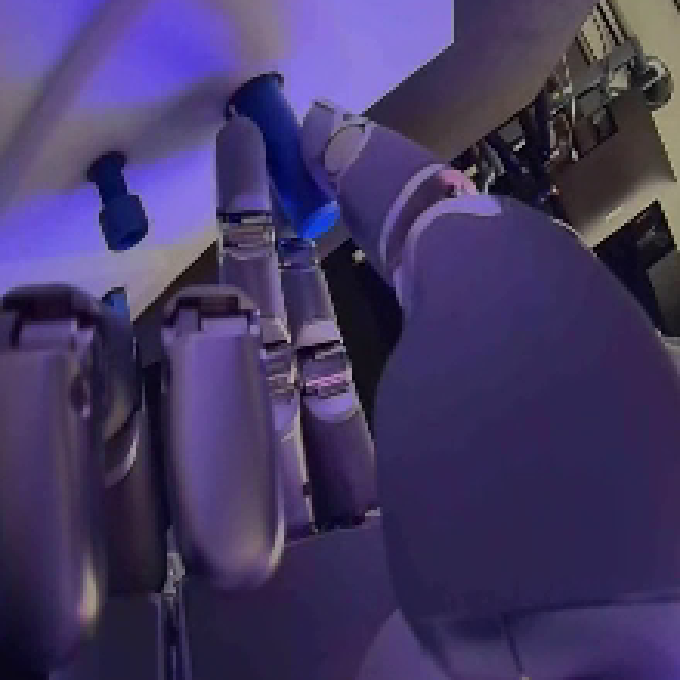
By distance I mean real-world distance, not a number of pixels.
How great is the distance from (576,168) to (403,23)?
1.46 m

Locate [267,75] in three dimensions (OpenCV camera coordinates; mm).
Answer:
(-24, -66, 120)

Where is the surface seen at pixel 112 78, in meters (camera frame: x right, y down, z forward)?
(-0.054, -0.046, 0.081)

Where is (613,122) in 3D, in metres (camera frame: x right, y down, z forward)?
(0.974, -0.613, 1.187)

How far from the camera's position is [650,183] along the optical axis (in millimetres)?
1171

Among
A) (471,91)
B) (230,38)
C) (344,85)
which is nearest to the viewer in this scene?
(230,38)

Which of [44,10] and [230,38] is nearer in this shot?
[44,10]

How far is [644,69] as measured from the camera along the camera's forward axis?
1073mm

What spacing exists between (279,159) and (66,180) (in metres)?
0.06

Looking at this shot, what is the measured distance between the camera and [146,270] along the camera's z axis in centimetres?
20.6

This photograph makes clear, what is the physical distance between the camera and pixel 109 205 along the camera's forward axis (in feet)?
0.34

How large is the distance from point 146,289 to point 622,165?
1.55m

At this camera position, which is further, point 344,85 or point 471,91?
point 471,91

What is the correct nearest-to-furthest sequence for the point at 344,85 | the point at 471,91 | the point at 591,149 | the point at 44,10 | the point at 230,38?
the point at 44,10 < the point at 230,38 < the point at 344,85 < the point at 471,91 < the point at 591,149

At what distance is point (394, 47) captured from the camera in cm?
16.6

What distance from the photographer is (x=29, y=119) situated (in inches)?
2.99

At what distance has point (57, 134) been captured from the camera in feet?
0.27

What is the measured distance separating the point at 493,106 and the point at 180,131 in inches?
16.28

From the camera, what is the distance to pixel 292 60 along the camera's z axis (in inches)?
4.91

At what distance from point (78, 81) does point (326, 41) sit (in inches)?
3.34

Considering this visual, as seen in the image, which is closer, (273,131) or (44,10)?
(44,10)

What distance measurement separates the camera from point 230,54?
10.1 cm

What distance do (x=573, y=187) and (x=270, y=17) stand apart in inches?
60.18
